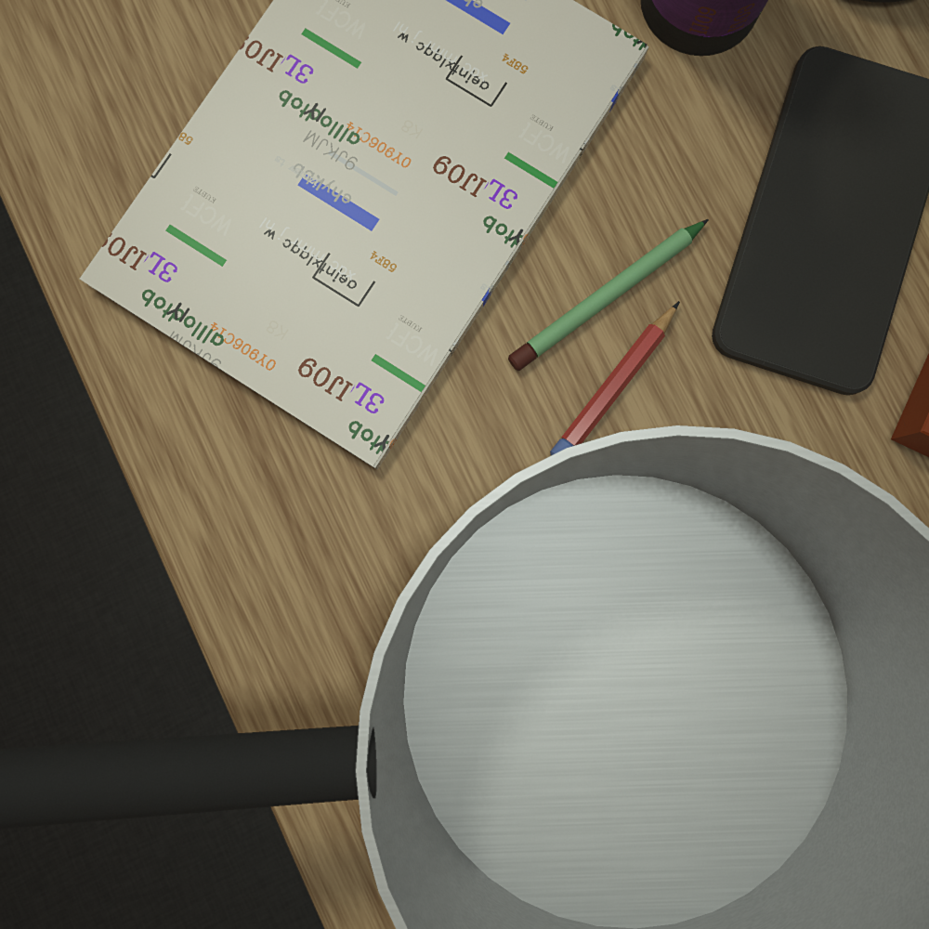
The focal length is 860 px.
The book at x=362, y=195 is at a depth of 0.38m.
Along the camera's viewing axis, the pen at x=604, y=295 is 0.38m out.
A straight line from the spot at pixel x=214, y=296 to the pen at x=604, y=295 would be 0.17m long.
The segment joining the pencil at x=615, y=383 and the book at x=362, y=195 has a length of 0.14m.
In terms of distance to the camera, between the spot at pixel x=160, y=879 and the phone at x=830, y=224 the larger belongs to the spot at pixel x=160, y=879.
The distance of the spot at pixel x=160, y=879 from the phone at x=830, y=224 is about 1.07m.
The scene depth at the pencil at x=615, y=383 is 0.37m.
In this photo, of the spot at pixel x=791, y=673 and the spot at pixel x=113, y=577, the one closer to the camera is the spot at pixel x=791, y=673.
